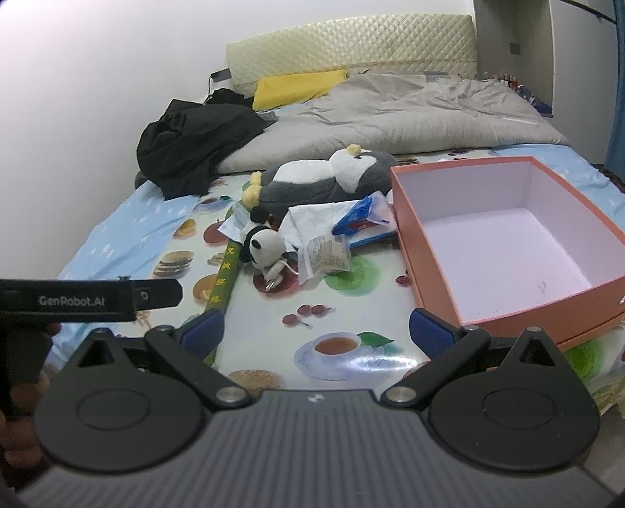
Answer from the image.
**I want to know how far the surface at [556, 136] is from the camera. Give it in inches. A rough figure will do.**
29 in

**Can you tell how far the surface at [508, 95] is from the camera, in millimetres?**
1025 mm

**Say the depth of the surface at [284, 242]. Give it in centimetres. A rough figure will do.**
46 cm

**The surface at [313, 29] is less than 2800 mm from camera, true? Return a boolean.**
true

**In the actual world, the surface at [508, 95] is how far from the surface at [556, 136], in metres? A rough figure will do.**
0.42 m

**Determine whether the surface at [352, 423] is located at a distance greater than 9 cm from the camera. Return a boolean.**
false

